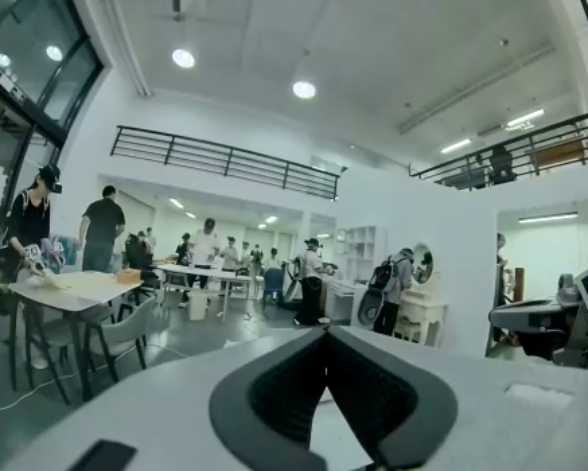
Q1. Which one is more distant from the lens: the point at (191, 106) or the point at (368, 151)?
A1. point at (368, 151)

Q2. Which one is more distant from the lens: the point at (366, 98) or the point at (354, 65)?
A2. point at (366, 98)

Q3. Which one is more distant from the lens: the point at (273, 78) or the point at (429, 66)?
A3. point at (273, 78)

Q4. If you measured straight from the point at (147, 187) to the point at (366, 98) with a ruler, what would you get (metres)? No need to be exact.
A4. 6.7

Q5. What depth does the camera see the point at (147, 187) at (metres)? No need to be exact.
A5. 4.8

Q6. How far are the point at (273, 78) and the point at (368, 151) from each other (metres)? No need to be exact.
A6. 3.9

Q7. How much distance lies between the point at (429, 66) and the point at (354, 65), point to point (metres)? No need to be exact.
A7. 2.0

